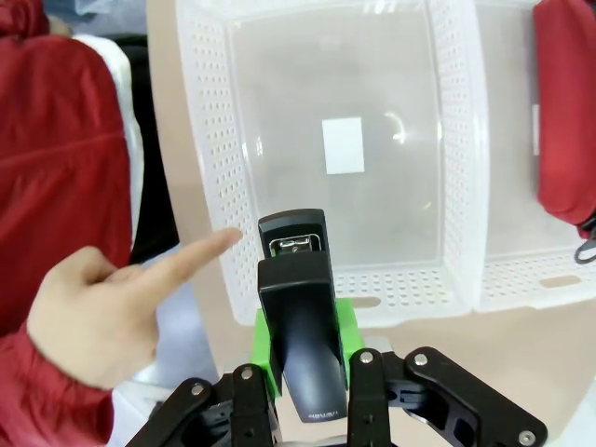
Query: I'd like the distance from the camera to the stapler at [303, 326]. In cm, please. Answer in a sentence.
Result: The stapler at [303, 326] lies at roughly 11.7 cm from the camera.
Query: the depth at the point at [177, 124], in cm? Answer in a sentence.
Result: The point at [177, 124] is at a depth of 31.7 cm.
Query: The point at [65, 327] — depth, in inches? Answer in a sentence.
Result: The range from the camera to the point at [65, 327] is 6.4 in.
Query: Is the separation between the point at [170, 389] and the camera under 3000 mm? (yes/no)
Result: Yes.
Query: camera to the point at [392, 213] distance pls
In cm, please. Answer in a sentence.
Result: The depth of the point at [392, 213] is 31.8 cm.
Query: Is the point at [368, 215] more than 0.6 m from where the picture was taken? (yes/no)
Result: No.
